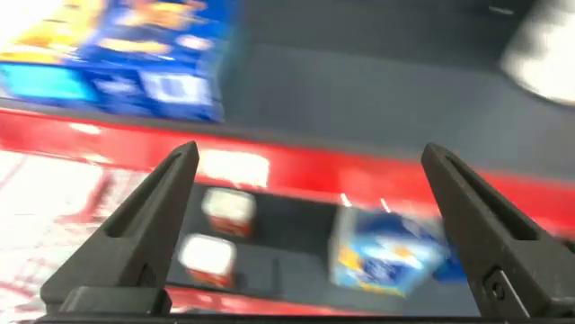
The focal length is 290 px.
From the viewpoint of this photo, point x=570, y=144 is 9.6 inches away.
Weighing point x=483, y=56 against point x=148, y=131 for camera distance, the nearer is point x=148, y=131.
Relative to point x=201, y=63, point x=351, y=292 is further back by 13.1 inches.
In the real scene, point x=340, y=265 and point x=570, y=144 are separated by 13.4 inches, point to point.
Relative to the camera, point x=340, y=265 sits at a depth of 19.2 inches.
